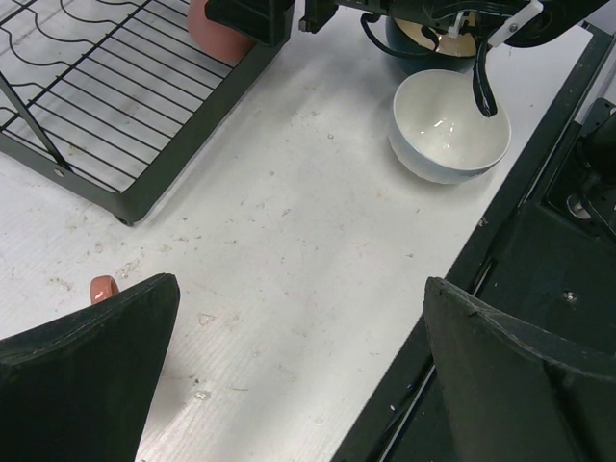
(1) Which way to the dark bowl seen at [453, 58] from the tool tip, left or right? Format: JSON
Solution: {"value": "right"}
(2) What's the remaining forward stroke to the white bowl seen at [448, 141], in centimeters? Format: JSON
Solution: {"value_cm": 27.4}
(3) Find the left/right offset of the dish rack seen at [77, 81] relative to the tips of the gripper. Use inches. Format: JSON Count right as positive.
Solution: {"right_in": -9.5}
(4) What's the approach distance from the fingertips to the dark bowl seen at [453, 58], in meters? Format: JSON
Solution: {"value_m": 0.332}
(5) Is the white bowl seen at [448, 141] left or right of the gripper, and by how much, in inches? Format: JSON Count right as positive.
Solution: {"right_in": 5.6}
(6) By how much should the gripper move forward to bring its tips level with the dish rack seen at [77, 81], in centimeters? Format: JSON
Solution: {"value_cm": 30.6}
